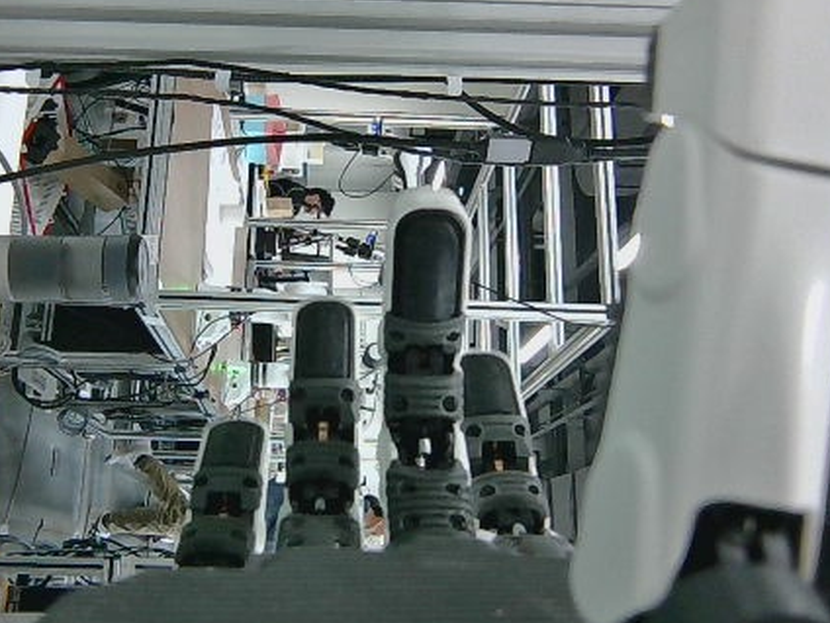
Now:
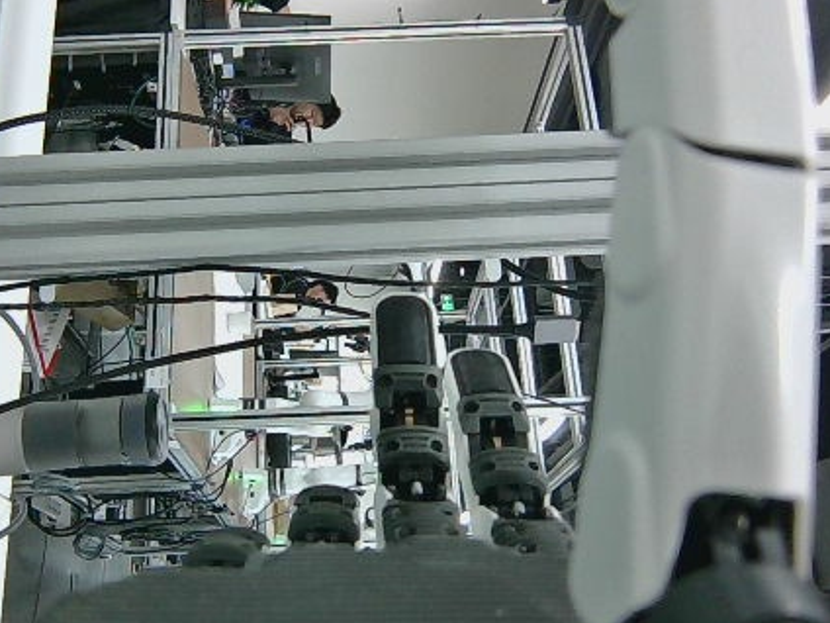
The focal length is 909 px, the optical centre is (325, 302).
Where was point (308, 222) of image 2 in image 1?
[281, 24]
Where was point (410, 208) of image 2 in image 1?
[378, 17]
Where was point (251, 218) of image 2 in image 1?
[227, 16]
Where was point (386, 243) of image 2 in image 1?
[353, 49]
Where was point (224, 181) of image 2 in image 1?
out of view
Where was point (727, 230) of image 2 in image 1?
moved
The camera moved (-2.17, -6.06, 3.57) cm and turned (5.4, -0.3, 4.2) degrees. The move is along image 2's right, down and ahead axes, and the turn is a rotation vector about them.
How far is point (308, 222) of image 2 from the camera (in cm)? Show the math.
Match in image 1: (281, 24)
Lens distortion: small
With the camera's turn undone = (281, 24) rotated by (-5.4, 0.3, -4.2) degrees = (270, 119)
Disparity in y = 119 - 222 = -103 px
Pixels from centre = 119 - 302 = -183 px
Depth = (focal length * move down - pixels from centre * move ahead) / disparity = (909 * (-6.06) - (-183) * 3.57) / (-103) = (-5508.54 - (-653.31)) / (-103) = -4855.23 / (-103) = 47.1 cm
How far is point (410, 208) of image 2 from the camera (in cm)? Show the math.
Match in image 1: (378, 17)
Lens distortion: small
With the camera's turn undone = (378, 17) rotated by (-5.4, 0.3, -4.2) degrees = (364, 105)
Disparity in y = 105 - 208 = -103 px
Pixels from centre = 105 - 302 = -197 px
Depth = (focal length * move down - pixels from centre * move ahead) / disparity = (909 * (-6.06) - (-197) * 3.57) / (-103) = (-5508.54 - (-703.29)) / (-103) = -4805.25 / (-103) = 46.7 cm
